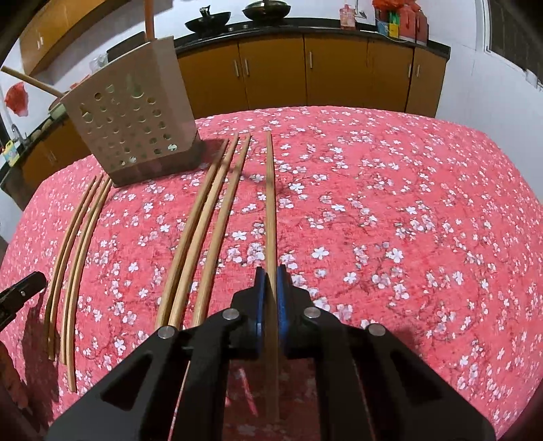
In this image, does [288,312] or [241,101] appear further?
[241,101]

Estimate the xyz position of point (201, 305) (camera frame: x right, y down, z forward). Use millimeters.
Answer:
(-44, 53, 119)

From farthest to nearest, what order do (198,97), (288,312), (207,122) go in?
(198,97)
(207,122)
(288,312)

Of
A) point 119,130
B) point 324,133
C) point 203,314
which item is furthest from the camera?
point 324,133

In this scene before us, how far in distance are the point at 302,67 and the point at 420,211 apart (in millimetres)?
1241

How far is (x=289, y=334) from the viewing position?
0.068 meters

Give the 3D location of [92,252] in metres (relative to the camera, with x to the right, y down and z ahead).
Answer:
(-0.182, 0.033, 0.153)

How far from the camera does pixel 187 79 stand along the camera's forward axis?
97.5 cm

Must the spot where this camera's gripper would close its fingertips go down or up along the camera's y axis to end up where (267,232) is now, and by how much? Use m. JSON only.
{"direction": "up", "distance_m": 0.028}

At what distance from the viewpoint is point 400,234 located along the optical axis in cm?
13.8

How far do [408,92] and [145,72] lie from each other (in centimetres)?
167.6

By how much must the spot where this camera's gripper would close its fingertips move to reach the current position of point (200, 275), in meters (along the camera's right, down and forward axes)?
(-0.050, 0.002, 0.006)

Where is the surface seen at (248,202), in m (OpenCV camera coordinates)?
(-0.019, -0.015, 0.173)

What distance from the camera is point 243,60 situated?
3.075 feet

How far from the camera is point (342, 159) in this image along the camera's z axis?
199mm

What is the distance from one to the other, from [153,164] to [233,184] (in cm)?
10.1

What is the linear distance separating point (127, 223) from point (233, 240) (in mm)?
118

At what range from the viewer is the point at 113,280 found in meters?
0.134

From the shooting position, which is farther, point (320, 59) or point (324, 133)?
point (320, 59)

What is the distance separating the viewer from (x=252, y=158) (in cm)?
21.1

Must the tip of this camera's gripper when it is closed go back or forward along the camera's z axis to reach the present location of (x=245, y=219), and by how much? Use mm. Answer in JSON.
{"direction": "forward", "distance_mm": 33}

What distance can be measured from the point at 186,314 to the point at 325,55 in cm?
137.4

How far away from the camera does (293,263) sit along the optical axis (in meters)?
0.135

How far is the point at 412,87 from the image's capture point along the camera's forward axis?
40.70 inches

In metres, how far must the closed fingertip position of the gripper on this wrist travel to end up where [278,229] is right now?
0.038

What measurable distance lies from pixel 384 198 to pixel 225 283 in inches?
5.67
